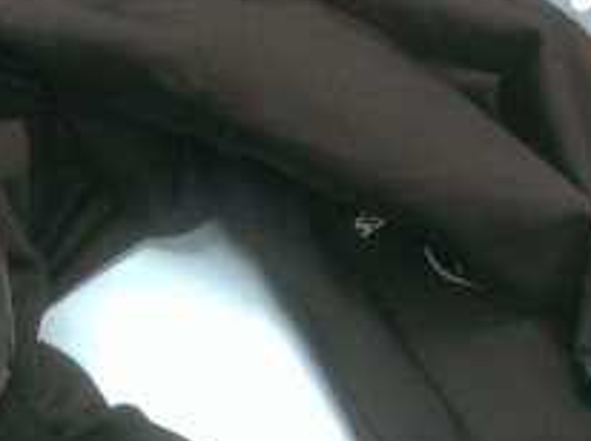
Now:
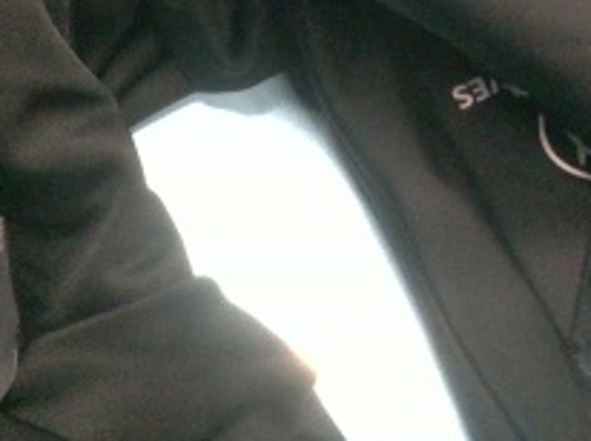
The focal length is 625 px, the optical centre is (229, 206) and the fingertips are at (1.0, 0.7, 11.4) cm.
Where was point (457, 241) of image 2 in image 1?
[362, 339]
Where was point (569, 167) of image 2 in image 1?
[453, 277]
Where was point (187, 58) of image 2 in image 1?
[137, 213]
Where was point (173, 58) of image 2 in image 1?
[125, 213]
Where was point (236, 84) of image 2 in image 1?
[178, 230]
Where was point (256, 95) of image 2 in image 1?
[195, 238]
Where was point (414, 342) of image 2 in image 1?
[334, 431]
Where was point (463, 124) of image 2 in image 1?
[362, 249]
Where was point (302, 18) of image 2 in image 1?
[226, 179]
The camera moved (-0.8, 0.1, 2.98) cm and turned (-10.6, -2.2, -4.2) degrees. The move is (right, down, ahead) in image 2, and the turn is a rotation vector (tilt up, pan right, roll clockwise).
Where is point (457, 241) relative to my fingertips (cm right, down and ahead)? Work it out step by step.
In image 1: (362, 339)
Lens distortion: small
With the camera's turn undone = (362, 339) rotated by (10.6, 2.2, 4.2) degrees = (378, 232)
Parallax in x = 378 - 457 = -79 px
Pixels from centre = 378 - 229 = 149 px
Depth = (focal length · move right - pixels from centre · move ahead) / parallax = (625 · (-0.8) - 149 · 2.98) / (-79) = (-500 - 444.02) / (-79) = -944.02 / (-79) = 11.9 cm
Right of the camera = (x - centre x) · depth / focal length = (457 - 229) · 11.9 / 625 = 4.3 cm
Down from the camera = (y - centre y) · depth / focal length = (241 - 206) · 11.9 / 625 = 0.7 cm
From the fingertips = (right, down, depth) - fingertips = (4.3, 0.7, 11.9) - (1.0, 0.7, 11.4) = (3.3, 0.0, 0.5) cm
Between the fingers? maybe
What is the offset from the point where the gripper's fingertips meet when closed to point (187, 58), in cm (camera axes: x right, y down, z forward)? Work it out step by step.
In image 1: (137, 213)
Lens distortion: small
With the camera's turn undone = (137, 213) rotated by (10.6, 2.2, 4.2) degrees = (164, 91)
Parallax in y = 91 - 58 = 33 px
Pixels from centre = 91 - 206 = -115 px
Depth = (focal length · move down - pixels from centre · move ahead) / parallax = (625 · 0.1 - (-115) · 2.98) / 33 = (62.5 - (-342.7)) / 33 = 405.2 / 33 = 12.3 cm
Right of the camera = (x - centre x) · depth / focal length = (187 - 229) · 12.3 / 625 = -0.8 cm
Down from the camera = (y - centre y) · depth / focal length = (58 - 206) · 12.3 / 625 = -2.9 cm
From the fingertips = (right, down, depth) - fingertips = (-0.8, -2.9, 12.3) - (1.0, 0.7, 11.4) = (-1.8, -3.6, 0.9) cm
Between the fingers? no
